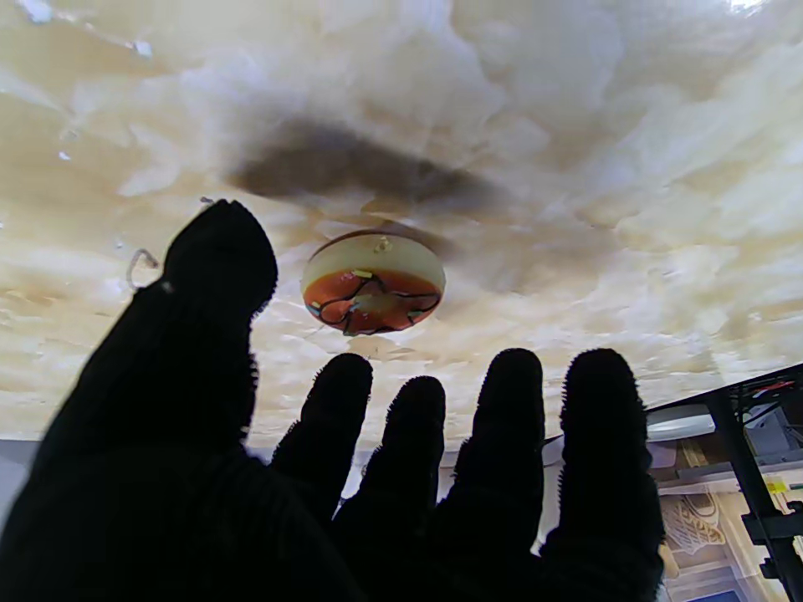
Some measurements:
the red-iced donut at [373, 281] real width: 4.8 centimetres
